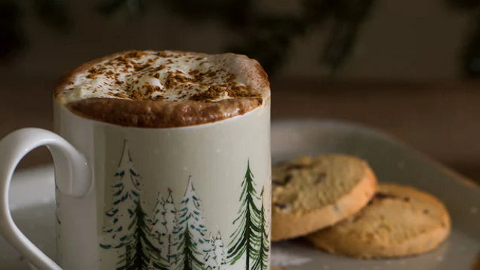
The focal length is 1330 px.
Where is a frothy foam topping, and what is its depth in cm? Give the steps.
Location: (166, 78)
Edge pixels: (56, 87), (266, 76)
Size in pixels = √((266 − 56)² + (87 − 76)²) = 210 px
Real size ≈ 7.6 cm
Distance from the camera = focal length × real size ÷ size in pixels = 1330 × 7.6 ÷ 210 = 48.1 cm
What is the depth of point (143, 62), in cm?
49.9
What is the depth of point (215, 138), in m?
0.457
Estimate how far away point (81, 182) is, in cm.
46.3
